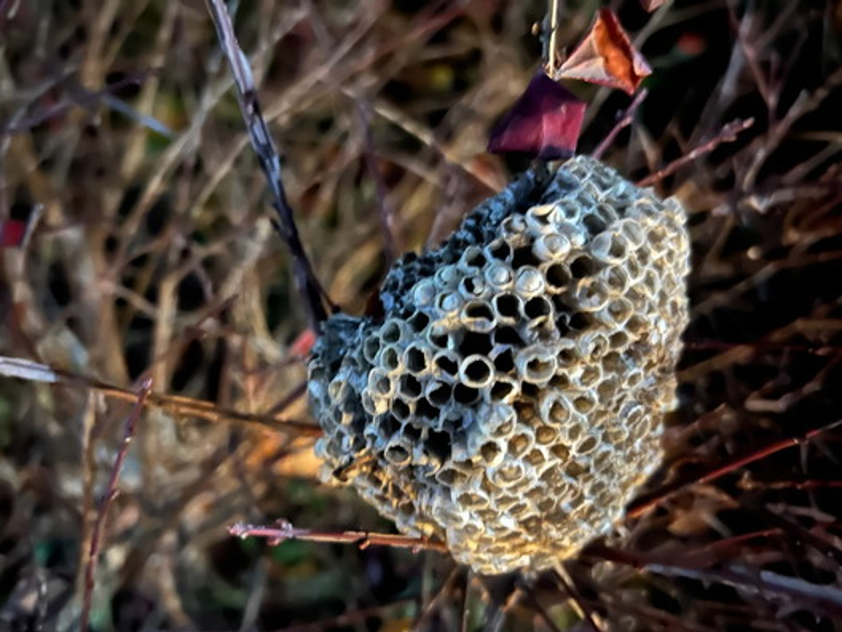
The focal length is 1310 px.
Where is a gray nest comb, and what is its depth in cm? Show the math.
Location: (514, 371)
Endpoints: (393, 517), (654, 195)
Span in pixels = sqrt((654 - 393)**2 + (517 - 195)**2) = 414 px
Real span ~ 8.7 cm
Depth = focal length * real span / span in pixels = 1310 * 8.7 / 414 = 27.5 cm
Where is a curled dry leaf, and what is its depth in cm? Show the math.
Location: (606, 56)
Endpoints: (578, 47), (651, 72)
Span in pixels = sqrt((651 - 578)**2 + (72 - 47)**2) = 77 px
Real span ~ 1.5 cm
Depth = focal length * real span / span in pixels = 1310 * 1.5 / 77 = 25.5 cm
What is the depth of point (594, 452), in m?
0.284
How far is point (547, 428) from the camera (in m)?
0.275
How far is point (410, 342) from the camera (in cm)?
27.0
